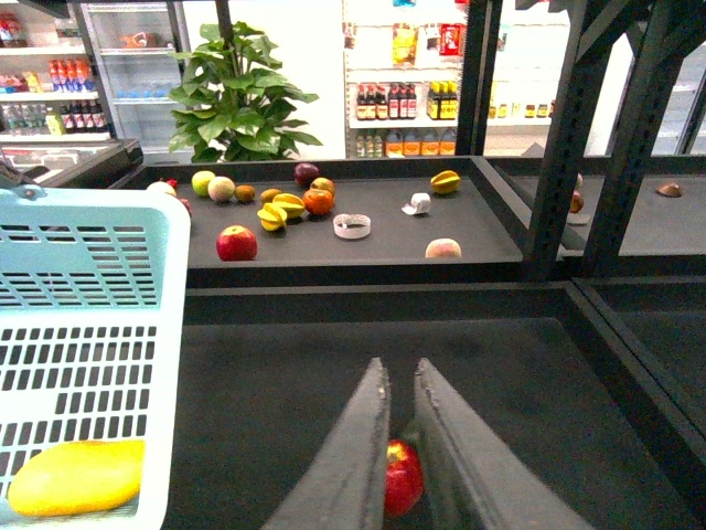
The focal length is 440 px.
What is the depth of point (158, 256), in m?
0.427
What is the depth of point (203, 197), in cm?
143.3
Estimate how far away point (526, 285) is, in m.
0.827
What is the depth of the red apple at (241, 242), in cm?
100.1
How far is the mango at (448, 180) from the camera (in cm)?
136.7
